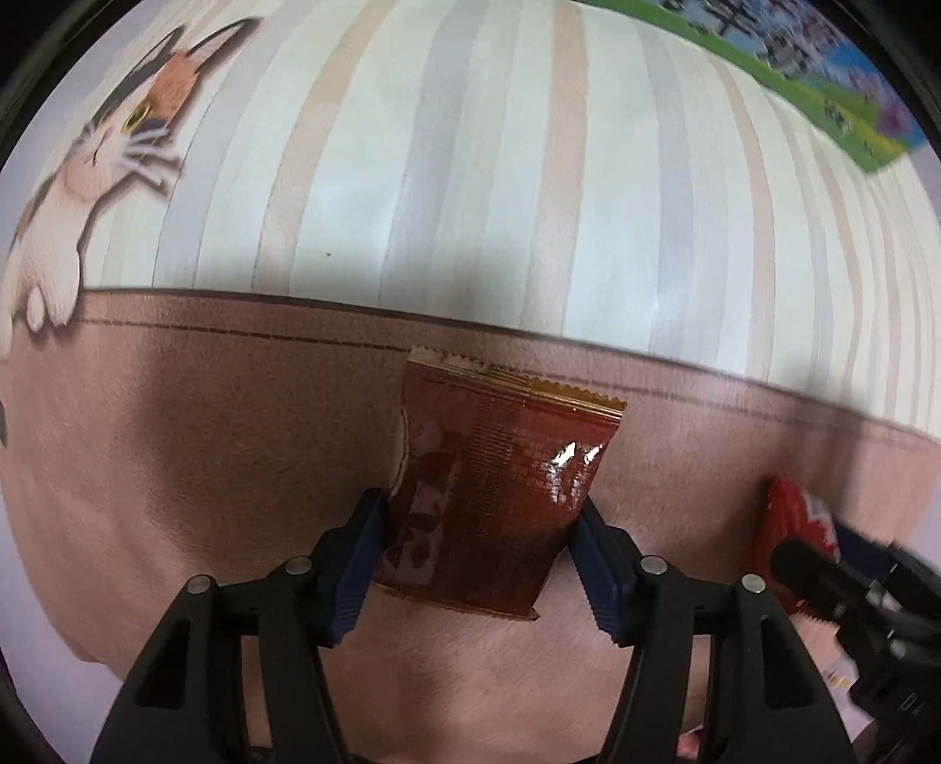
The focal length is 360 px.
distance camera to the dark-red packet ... 92 millimeters
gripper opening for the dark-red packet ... 52 millimeters
